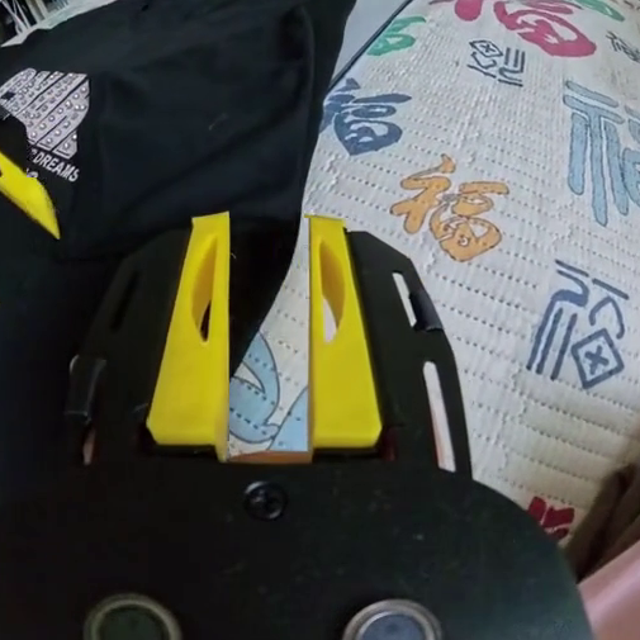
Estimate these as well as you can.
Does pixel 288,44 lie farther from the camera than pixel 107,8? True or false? false
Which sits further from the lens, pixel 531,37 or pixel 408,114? pixel 531,37
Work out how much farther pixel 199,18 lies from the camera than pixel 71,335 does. 0.156m
